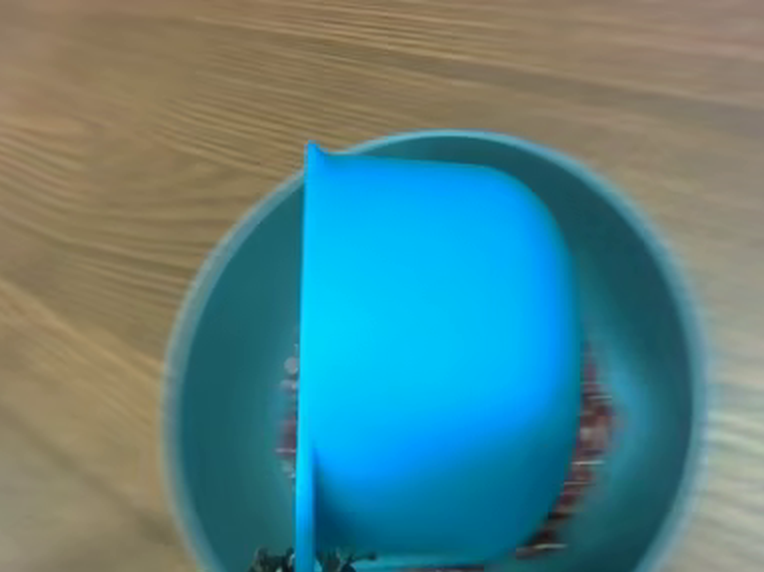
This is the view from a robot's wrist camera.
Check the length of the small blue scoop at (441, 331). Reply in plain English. Measured end to end, the small blue scoop at (441, 331) is approximately 7.1 cm.
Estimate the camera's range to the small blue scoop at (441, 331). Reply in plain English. The small blue scoop at (441, 331) sits 9.7 cm from the camera.
